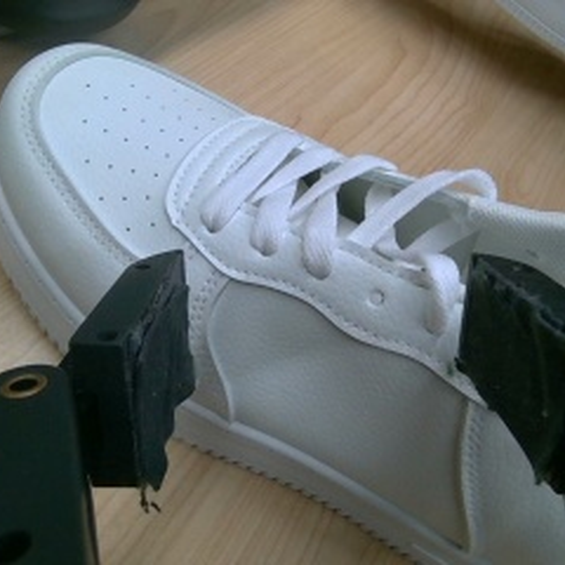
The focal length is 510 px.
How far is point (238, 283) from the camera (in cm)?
14.0
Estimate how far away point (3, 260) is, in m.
0.172
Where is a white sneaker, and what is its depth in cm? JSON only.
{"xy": [135, 168], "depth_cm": 15.3}
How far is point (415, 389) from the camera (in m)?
0.131
